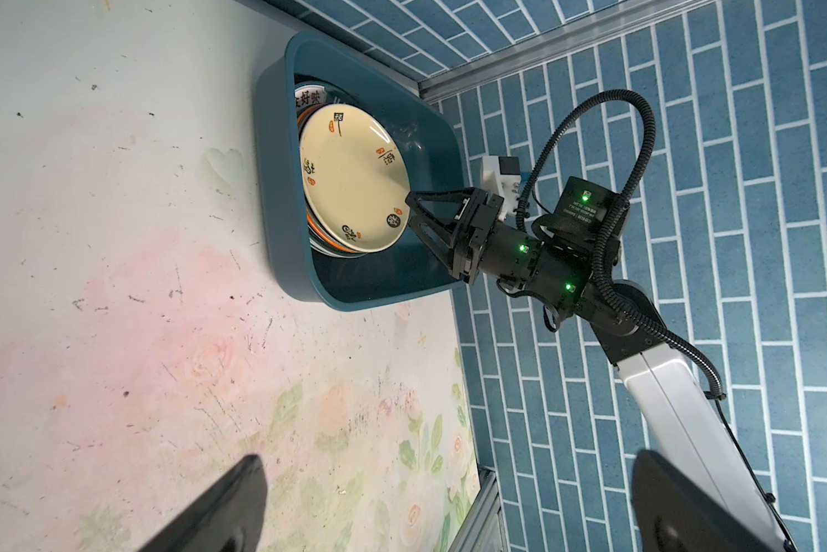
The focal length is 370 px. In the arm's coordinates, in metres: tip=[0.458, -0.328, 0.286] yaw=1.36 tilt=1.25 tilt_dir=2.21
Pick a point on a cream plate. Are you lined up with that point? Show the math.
Cream plate: at (350, 176)
Where the gripper would land if it went straight down: (28, 417)
Error right in the picture ≈ 0.191 m
Error up in the picture ≈ 0.223 m
Picture right, in the arm's axes = (cos(yaw), sin(yaw)) = (cos(1.36), sin(1.36)) = (0.209, 0.978)
Picture up, in the arm's axes = (-sin(yaw), cos(yaw)) = (-0.978, 0.209)
Move = error right × picture right + error up × picture up = 0.191 × (0.209, 0.978) + 0.223 × (-0.978, 0.209) = (-0.178, 0.233) m
New position = tip + move = (0.458, -0.328) + (-0.178, 0.233) = (0.280, -0.095) m
Distance to move = √((-0.178)² + 0.233²) = 0.293 m
Lined up (within 0.02 m)? 0.293 ≥ 0.02, so no
